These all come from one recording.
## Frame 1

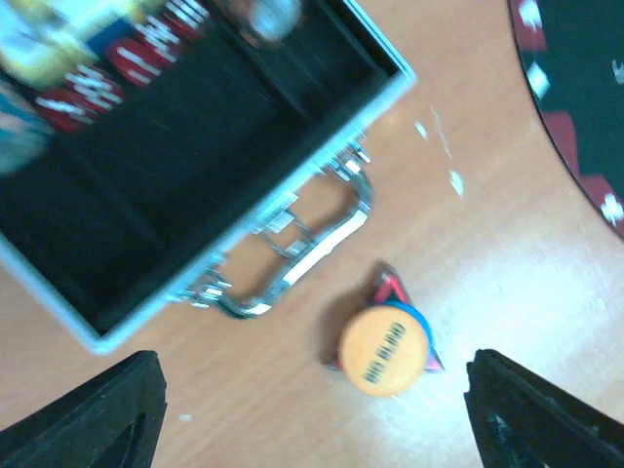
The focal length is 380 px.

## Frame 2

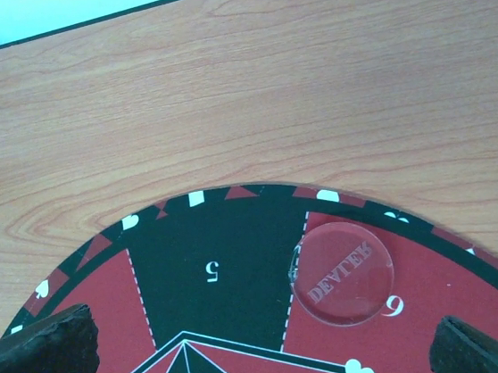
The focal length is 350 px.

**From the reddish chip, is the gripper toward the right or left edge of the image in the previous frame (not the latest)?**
Right.

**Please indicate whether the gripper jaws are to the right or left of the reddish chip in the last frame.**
Left.

